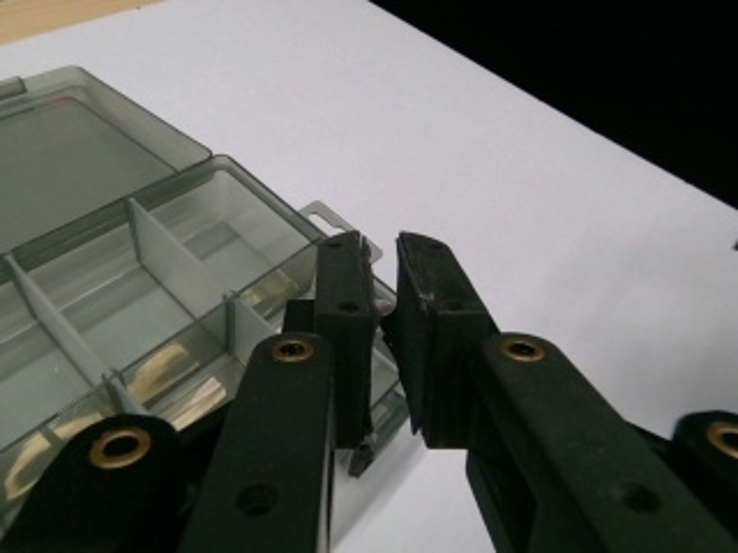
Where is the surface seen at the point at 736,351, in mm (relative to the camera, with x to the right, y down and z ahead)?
(204, 42, 284)

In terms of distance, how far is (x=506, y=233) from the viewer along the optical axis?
0.301 m

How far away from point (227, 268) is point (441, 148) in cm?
17.7

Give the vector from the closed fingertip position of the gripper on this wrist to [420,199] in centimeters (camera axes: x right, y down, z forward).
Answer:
(2.6, -4.9, 19.2)

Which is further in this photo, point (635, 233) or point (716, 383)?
point (635, 233)

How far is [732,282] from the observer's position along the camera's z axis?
0.321 meters

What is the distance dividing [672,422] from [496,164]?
18.7 cm

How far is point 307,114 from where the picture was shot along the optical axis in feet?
1.089

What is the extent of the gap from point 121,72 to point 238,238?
16.0 centimetres

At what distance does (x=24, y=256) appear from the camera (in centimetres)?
17.7

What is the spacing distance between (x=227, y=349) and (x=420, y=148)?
0.647 ft

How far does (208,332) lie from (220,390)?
1.14 inches

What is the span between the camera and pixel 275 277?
199 mm

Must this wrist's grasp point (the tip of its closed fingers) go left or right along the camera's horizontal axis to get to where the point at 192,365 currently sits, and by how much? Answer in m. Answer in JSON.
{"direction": "left", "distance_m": 0.074}

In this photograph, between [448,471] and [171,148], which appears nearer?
[448,471]

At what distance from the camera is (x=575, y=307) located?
27.6 centimetres

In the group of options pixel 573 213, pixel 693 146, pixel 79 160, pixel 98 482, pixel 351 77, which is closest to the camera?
pixel 98 482

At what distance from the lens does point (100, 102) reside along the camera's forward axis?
0.908 ft

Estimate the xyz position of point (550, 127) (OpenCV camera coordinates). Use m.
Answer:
(0.139, -0.115, 0.391)

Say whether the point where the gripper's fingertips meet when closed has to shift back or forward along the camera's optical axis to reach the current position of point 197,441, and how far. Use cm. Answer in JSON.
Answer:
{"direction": "back", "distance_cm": 4.3}

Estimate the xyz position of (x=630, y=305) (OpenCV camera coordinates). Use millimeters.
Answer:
(147, 16, 287)

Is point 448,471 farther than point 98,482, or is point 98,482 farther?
point 448,471

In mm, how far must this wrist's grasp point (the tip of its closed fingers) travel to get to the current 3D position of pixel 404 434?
116

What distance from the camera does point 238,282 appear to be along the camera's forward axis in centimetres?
23.5

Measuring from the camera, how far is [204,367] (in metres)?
0.202

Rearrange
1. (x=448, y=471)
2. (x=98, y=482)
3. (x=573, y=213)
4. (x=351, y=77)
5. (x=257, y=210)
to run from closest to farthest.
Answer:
1. (x=98, y=482)
2. (x=448, y=471)
3. (x=257, y=210)
4. (x=573, y=213)
5. (x=351, y=77)

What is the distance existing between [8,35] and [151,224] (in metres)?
0.247
